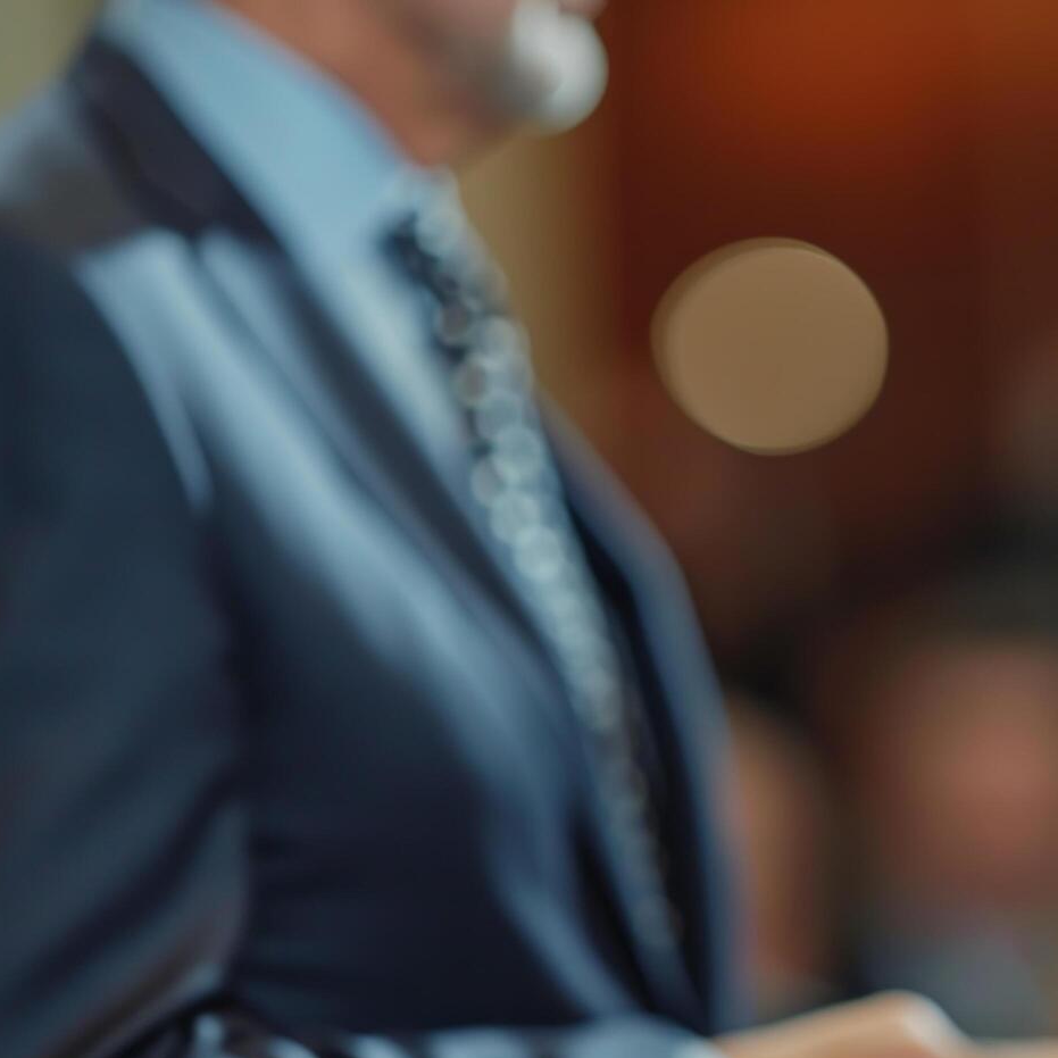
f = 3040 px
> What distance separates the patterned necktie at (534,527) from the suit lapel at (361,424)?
About 12.9 centimetres
